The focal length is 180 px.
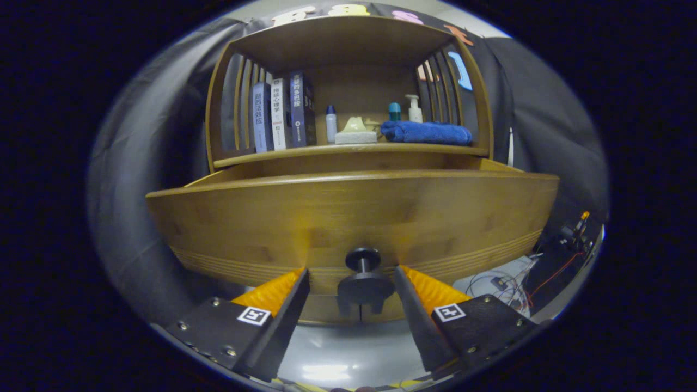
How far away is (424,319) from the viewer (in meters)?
0.067

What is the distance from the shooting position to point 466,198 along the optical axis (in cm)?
12.2

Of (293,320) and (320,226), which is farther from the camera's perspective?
(320,226)

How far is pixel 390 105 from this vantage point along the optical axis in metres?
0.439

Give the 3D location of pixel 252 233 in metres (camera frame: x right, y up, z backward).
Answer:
(-0.085, -0.030, -0.133)

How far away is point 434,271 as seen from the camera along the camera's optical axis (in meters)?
0.153

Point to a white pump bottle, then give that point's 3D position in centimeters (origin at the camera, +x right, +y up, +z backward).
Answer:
(415, 109), at (19.1, 32.3, -44.4)

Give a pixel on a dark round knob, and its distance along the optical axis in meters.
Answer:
(364, 259), 0.135 meters

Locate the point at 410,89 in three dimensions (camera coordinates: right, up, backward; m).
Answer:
(0.205, 0.460, -0.478)

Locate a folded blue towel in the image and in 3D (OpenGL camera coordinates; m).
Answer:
(426, 132), at (0.135, 0.149, -0.284)

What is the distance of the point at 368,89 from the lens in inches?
19.05

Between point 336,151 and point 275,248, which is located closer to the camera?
point 275,248

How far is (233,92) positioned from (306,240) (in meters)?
0.508

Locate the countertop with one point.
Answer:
(348, 152)

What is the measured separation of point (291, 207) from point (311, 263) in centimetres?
6.1

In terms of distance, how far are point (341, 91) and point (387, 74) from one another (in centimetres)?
18.5

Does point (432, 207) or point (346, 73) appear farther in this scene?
point (346, 73)

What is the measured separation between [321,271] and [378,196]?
92 mm

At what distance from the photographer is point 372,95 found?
0.494 metres

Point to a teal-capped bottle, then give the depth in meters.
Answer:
(394, 111), 0.442 meters

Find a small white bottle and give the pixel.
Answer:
(331, 123)

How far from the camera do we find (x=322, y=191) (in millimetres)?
119

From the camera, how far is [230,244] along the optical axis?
139 millimetres
